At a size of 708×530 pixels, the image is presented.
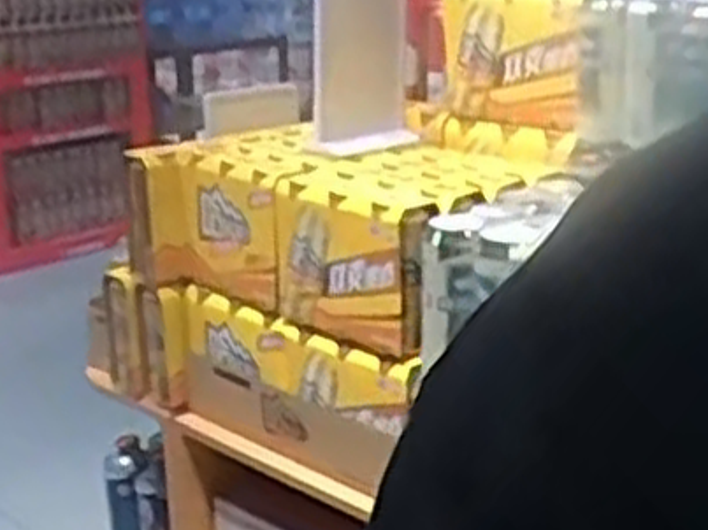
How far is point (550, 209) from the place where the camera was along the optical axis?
45.15 inches

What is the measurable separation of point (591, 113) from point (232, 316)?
44.5 cm

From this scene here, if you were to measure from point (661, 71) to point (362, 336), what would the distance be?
0.39m

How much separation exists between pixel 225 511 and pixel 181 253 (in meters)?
0.31

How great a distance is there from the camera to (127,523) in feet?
5.16

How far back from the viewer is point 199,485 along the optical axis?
1.44m

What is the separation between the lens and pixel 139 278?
139.9cm

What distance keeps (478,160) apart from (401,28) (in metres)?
0.21

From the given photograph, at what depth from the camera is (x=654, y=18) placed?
115.7 cm

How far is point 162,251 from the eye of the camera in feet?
4.40

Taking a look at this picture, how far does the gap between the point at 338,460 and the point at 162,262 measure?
29.8 cm

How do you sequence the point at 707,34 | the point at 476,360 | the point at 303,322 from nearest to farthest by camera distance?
the point at 476,360 < the point at 707,34 < the point at 303,322

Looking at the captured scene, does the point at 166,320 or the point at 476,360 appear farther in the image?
the point at 166,320

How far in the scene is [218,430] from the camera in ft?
4.55

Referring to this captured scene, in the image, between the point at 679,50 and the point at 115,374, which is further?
the point at 115,374

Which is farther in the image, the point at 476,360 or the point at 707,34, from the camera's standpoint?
the point at 707,34

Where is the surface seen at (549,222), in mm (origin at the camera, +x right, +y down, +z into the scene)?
(185, -41, 1131)

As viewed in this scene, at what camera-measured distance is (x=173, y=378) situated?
1423mm

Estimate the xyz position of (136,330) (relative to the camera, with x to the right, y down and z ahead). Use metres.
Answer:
(-0.258, 0.078, 1.444)

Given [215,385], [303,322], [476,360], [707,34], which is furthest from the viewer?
[215,385]

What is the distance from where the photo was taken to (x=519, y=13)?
4.135 feet

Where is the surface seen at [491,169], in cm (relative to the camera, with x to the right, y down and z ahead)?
(14.5, -10.1, 126.2)

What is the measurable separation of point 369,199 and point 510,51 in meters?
0.25
